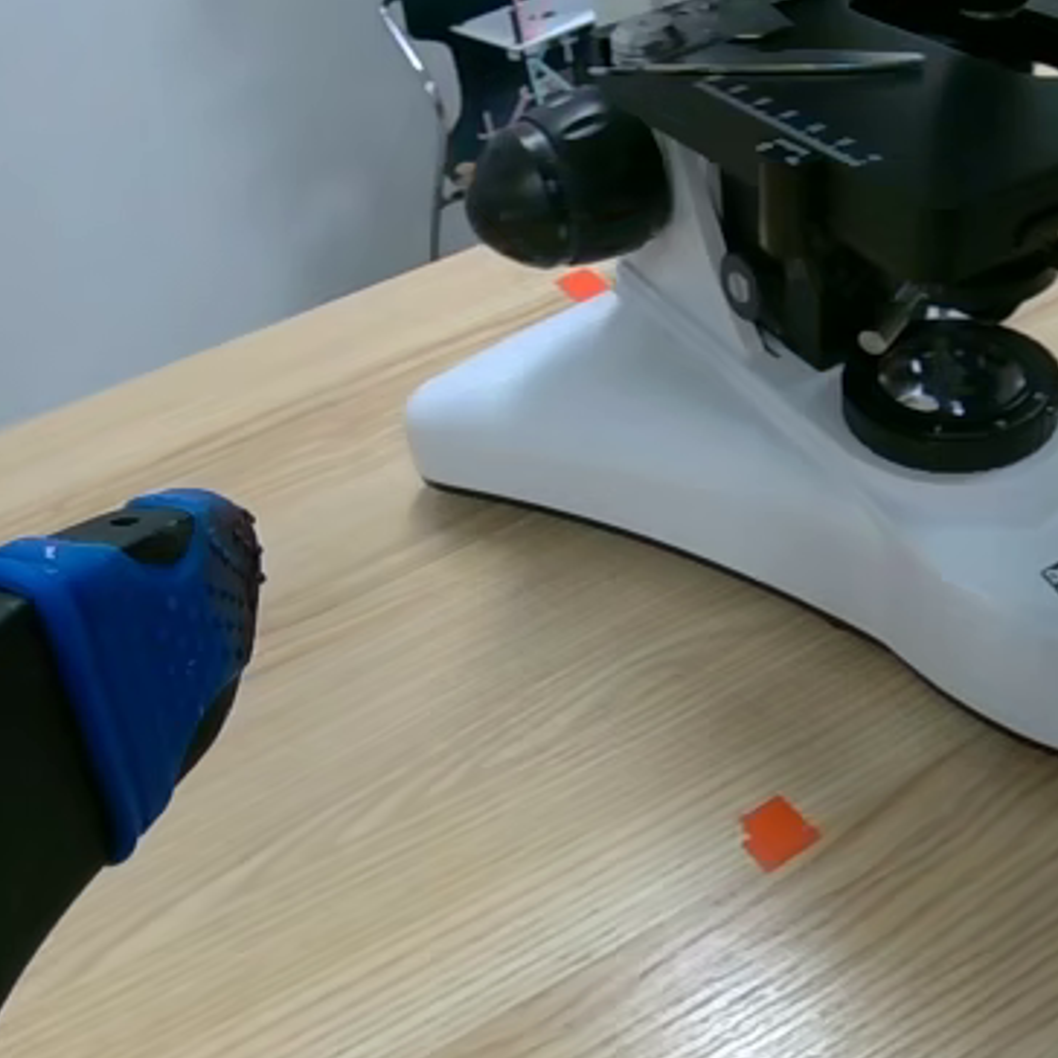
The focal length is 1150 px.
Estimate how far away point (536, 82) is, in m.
1.29
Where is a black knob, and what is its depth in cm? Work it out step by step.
Position in the image: (568, 187)
Edge pixels: (475, 226), (657, 148)
Apparent size = √((657 − 475)² + (226 − 148)²) = 198 px
True size ≈ 6.2 cm
Distance = focal length × true size / apparent size = 1150 × 6.2 / 198 = 36.0 cm
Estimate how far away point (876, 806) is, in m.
0.33
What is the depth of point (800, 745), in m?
0.35
